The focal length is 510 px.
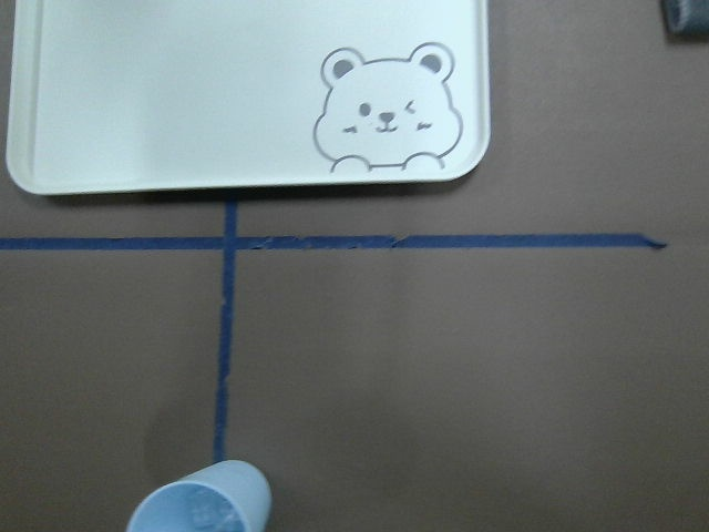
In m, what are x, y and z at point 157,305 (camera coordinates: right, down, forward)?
(-0.153, 0.032, 0.397)

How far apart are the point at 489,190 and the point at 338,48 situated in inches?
6.35

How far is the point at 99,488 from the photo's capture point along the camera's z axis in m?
0.389

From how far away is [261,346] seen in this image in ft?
1.268

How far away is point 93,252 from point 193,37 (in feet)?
0.623

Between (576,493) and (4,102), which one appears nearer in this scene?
(576,493)

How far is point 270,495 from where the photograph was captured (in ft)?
1.234

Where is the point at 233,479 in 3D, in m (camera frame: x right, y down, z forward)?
(-0.079, 0.138, 0.329)

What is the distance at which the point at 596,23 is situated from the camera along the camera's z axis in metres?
0.384

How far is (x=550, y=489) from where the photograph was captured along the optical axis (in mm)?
359

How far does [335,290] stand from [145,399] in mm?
167

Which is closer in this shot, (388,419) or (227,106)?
(388,419)

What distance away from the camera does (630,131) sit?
37.5cm

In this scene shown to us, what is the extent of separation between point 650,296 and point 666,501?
5.56 inches

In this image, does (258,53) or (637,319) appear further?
(258,53)

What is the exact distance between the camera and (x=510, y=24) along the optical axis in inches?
15.35

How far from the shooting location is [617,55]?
1.247 ft

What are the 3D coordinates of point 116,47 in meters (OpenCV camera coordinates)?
(-0.196, -0.178, 0.419)

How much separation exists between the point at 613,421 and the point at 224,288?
0.298 meters

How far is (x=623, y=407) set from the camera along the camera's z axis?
1.178 feet

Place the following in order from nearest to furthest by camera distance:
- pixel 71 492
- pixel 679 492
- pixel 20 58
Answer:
pixel 679 492 → pixel 71 492 → pixel 20 58

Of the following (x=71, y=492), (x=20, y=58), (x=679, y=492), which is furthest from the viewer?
(x=20, y=58)

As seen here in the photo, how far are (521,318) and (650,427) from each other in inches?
4.51
